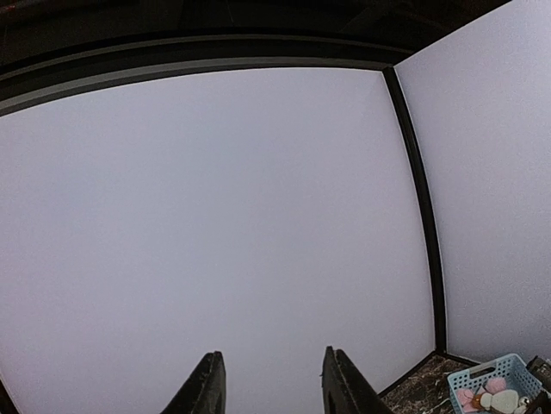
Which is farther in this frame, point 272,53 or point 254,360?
point 272,53

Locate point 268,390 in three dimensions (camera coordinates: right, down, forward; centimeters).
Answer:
(0.0, 42.2, 59.7)

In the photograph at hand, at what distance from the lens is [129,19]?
6.431ft

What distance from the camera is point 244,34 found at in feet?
7.332

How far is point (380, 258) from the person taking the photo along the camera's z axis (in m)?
0.749

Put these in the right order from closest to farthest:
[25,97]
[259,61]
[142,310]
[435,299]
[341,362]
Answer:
[341,362], [142,310], [435,299], [25,97], [259,61]

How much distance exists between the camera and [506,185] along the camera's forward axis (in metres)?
0.570

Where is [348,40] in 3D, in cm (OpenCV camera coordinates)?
(83.5, -175.0, 266.2)

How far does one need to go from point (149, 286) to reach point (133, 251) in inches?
2.95

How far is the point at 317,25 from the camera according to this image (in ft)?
8.396

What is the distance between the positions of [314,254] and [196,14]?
237.6 cm

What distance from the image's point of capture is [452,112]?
2.193ft

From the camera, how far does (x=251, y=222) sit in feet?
2.021

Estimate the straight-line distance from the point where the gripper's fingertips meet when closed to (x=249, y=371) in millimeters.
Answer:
583

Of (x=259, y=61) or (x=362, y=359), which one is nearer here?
(x=362, y=359)

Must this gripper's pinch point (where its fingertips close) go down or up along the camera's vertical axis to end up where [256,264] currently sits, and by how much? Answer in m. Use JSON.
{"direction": "down", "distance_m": 0.064}

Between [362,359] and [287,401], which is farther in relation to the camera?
[362,359]

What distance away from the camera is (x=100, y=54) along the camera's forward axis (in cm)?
176.1

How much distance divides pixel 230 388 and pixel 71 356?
0.345 m

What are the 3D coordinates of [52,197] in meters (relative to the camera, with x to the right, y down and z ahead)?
(-0.413, -0.021, 0.462)

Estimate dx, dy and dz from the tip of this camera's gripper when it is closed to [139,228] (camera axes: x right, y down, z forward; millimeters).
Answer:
(-249, -16, 434)

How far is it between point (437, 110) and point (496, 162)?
0.226 m

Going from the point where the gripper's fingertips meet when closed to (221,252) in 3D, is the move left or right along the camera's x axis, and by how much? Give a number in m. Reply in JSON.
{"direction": "left", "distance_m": 0.096}

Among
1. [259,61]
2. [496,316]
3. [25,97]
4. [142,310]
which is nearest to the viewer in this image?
[142,310]

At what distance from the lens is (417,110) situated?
774 millimetres

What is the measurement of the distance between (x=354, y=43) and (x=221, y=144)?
9.264 feet

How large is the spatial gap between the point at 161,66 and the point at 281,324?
227.4 cm
